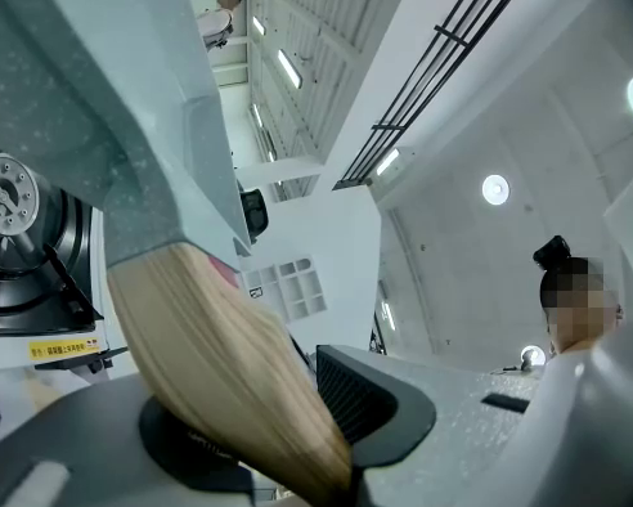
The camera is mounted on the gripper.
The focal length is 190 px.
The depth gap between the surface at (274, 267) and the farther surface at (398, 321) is 10.6 feet.
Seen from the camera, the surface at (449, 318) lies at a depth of 16.1 feet.
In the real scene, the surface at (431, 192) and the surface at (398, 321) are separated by 14.3 feet, point to point.
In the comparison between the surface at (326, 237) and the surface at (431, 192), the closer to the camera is the surface at (326, 237).
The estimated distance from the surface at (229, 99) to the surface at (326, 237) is 17.2 feet.
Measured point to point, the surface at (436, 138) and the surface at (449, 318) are 15.0 feet apart.
